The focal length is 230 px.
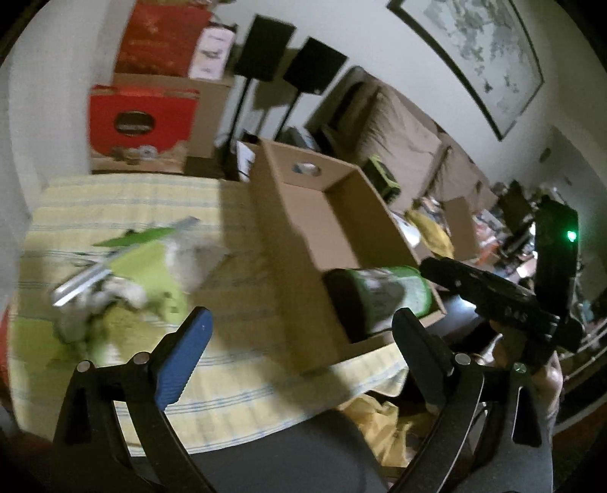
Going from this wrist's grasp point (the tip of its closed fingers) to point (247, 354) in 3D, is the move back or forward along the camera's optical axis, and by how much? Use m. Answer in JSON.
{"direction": "forward", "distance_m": 0.112}

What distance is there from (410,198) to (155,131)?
3.762 ft

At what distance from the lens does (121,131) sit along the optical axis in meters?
0.406

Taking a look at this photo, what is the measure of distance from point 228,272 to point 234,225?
8.6 centimetres

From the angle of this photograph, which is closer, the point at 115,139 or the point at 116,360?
the point at 116,360

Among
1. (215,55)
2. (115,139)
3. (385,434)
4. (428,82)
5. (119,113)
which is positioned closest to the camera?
(119,113)

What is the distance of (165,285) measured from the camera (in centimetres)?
22.0

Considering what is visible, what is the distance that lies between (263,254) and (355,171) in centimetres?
28.7

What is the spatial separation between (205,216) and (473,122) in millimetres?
1920

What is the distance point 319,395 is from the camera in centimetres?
24.4

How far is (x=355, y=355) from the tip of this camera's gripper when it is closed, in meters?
0.114

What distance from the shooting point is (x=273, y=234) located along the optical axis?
0.321 meters

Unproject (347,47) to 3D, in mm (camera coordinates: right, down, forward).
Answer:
(210, -904, 772)

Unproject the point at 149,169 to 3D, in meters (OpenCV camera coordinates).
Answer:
(-0.432, -0.215, 0.540)

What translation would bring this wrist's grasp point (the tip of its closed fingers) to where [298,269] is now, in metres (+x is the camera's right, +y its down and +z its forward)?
(-0.003, -0.008, 0.128)

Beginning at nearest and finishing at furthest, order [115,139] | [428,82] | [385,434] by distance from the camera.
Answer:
1. [115,139]
2. [385,434]
3. [428,82]

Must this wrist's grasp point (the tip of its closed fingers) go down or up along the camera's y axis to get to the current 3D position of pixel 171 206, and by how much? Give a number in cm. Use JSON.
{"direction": "up", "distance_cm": 9.3}

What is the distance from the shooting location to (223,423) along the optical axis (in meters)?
0.179

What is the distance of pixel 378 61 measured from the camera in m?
0.844

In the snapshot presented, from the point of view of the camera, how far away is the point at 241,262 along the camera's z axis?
1.045 feet

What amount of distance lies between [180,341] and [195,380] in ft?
0.551

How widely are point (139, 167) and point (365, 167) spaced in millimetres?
683

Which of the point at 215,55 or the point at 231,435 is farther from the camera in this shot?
the point at 215,55

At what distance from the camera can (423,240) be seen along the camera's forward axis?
1.090 m

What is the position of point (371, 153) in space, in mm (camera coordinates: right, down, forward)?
(291, -381, 893)

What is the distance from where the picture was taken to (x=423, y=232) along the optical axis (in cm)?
108.1
